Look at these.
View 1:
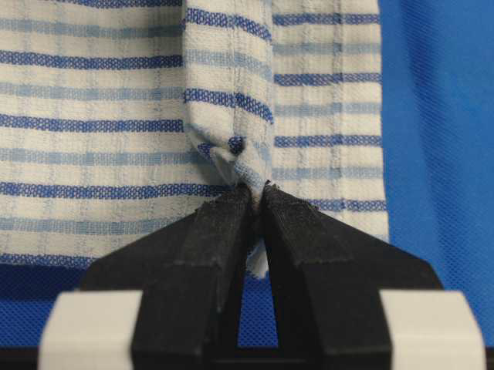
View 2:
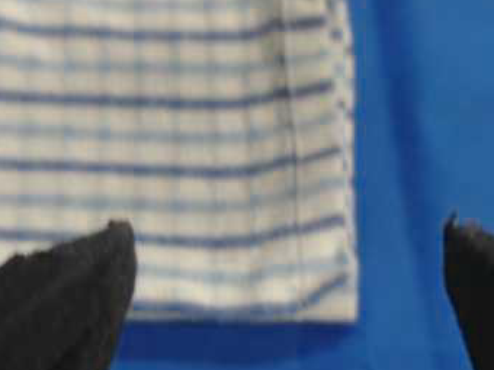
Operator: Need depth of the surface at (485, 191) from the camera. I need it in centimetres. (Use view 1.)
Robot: Roughly 19.3 centimetres from the viewpoint.
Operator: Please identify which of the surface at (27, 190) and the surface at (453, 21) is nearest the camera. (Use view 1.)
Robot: That would be the surface at (27, 190).
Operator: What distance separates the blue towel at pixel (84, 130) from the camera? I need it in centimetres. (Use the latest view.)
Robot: 33.6 centimetres.
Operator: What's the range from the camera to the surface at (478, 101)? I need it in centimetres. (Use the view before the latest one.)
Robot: Estimated at 20.3 centimetres.
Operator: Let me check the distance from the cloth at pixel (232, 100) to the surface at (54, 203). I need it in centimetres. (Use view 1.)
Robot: Estimated: 7.0 centimetres.
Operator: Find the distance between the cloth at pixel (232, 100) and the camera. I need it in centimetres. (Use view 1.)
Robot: Approximately 16.7 centimetres.
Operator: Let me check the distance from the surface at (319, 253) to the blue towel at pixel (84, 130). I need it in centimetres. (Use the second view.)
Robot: They're about 9.7 centimetres apart.
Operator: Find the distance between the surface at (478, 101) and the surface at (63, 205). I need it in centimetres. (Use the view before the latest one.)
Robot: roughly 16.8 centimetres
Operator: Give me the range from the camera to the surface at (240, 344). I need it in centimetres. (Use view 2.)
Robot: 30.6 centimetres from the camera.
